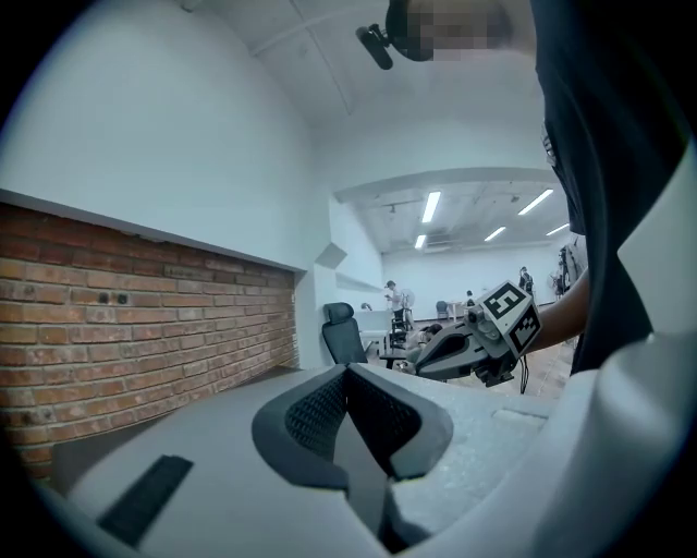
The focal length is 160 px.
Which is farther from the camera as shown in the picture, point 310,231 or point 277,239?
point 310,231

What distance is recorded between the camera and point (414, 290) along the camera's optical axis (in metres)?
5.448

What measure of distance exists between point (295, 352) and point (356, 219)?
2878mm

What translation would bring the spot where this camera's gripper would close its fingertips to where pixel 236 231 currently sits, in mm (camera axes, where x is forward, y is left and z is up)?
(553, 530, 279)

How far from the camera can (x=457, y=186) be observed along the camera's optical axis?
3.046 metres

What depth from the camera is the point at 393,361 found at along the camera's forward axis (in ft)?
4.479

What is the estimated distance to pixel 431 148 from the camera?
1.105 m

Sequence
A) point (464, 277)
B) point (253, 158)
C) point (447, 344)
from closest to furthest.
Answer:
point (447, 344) < point (253, 158) < point (464, 277)

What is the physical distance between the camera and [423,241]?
5.102m

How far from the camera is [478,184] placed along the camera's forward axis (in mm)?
2912

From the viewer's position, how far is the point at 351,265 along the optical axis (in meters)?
2.554

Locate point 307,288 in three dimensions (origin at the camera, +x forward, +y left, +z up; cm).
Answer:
(124.2, 32.0, -6.4)

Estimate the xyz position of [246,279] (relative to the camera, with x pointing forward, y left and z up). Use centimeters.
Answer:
(85.0, 58.5, 0.2)

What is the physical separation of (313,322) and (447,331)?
1072 millimetres

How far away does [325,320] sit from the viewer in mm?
1293

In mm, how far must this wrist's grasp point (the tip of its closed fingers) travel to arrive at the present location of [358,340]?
1425

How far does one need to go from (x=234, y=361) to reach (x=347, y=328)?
890 mm

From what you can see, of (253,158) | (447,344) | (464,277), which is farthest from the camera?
(464,277)

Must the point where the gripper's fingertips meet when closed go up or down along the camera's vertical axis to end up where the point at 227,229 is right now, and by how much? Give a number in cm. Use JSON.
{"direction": "up", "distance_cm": 27.7}

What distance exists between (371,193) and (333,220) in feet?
1.568

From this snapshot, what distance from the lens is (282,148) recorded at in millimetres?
994

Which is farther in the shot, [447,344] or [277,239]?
[277,239]

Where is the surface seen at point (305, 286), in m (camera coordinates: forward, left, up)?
(1.249, 0.339, -0.048)

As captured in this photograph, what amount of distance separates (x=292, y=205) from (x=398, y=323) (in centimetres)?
338.9

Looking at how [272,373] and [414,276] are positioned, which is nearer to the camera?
[272,373]

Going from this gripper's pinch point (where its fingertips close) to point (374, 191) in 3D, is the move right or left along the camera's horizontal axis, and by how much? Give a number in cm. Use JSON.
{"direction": "right", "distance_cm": 22.1}

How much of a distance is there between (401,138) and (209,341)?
2023 mm
